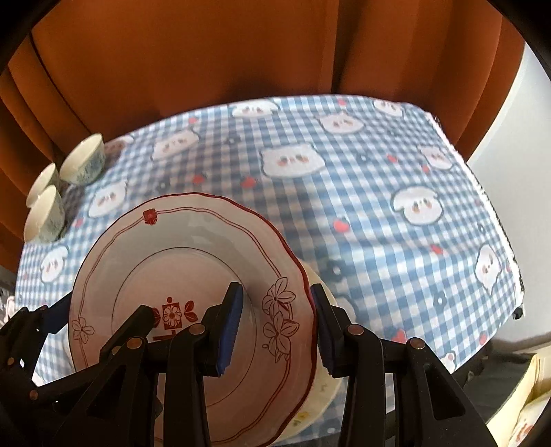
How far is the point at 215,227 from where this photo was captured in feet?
0.404

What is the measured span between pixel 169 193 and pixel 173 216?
19.8 centimetres

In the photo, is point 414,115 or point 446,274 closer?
point 446,274

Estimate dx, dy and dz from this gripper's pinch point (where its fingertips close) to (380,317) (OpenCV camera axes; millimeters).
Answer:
(121, 57, 81)

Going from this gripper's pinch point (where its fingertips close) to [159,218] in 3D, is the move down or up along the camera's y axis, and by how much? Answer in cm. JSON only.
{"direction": "up", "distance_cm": 4.8}

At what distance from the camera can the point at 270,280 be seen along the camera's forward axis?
105 millimetres

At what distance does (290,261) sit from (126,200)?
324mm

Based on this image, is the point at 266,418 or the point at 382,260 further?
the point at 382,260

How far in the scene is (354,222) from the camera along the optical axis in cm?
26.6

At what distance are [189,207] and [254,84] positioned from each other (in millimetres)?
402

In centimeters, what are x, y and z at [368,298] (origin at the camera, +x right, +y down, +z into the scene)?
(11.0, 7.2, 22.1)

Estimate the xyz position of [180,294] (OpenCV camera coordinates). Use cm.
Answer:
(-5.9, 3.7, 12.3)

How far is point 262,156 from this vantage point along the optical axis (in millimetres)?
324

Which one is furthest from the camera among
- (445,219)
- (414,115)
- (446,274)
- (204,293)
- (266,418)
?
(414,115)

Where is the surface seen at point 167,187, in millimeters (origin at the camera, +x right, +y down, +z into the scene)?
(-169, -77, 299)

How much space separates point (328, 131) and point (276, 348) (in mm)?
380

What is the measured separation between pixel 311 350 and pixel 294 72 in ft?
1.593

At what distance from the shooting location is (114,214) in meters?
0.278

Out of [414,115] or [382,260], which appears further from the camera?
[414,115]

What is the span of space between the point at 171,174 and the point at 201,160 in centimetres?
5.6

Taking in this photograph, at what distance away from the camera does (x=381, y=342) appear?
64 millimetres

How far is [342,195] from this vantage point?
288 mm

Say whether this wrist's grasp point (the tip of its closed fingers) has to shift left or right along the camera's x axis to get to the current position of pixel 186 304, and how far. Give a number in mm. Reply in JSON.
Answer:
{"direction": "left", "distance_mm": 57}

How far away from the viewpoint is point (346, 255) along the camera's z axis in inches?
9.61

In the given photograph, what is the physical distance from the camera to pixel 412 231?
26.0 centimetres

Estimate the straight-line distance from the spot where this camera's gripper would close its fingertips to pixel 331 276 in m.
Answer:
0.124

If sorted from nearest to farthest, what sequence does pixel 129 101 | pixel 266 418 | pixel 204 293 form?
1. pixel 266 418
2. pixel 204 293
3. pixel 129 101
